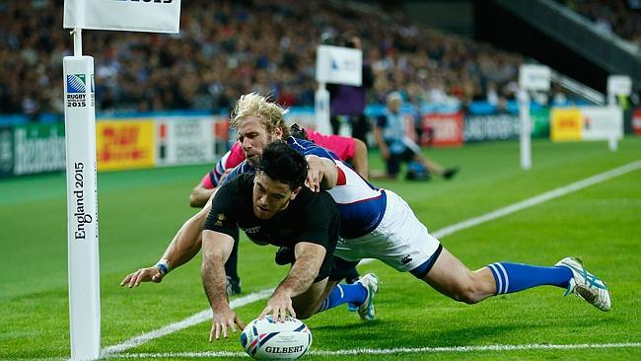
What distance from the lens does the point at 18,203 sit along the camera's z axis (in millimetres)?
19516

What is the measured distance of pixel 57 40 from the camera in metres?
32.8

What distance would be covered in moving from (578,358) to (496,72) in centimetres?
4109

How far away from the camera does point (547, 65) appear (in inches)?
2103

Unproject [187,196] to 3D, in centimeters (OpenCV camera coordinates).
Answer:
(-225, 28, 2048)

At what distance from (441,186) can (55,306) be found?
1302 cm

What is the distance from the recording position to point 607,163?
26766mm

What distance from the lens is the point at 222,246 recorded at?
684 centimetres

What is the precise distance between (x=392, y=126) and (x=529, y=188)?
156 inches

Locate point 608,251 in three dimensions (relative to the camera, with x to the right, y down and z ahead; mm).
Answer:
(2921, 714, 12250)

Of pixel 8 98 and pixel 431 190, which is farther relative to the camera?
pixel 8 98

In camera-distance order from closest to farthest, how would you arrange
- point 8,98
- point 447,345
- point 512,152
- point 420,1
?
point 447,345
point 8,98
point 512,152
point 420,1

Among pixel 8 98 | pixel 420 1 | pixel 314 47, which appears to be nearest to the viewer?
pixel 8 98

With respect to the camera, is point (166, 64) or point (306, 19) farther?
point (306, 19)

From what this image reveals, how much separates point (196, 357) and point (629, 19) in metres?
49.8

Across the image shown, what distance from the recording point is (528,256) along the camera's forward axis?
12.1m

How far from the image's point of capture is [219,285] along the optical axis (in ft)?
22.1

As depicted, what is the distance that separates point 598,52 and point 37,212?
37.5 metres

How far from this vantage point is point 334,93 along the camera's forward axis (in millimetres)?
18297

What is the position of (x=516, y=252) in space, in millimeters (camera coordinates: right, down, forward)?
(2031, 742, 12555)

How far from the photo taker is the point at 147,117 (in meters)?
26.6

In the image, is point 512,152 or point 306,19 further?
point 306,19

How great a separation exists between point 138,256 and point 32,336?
476cm
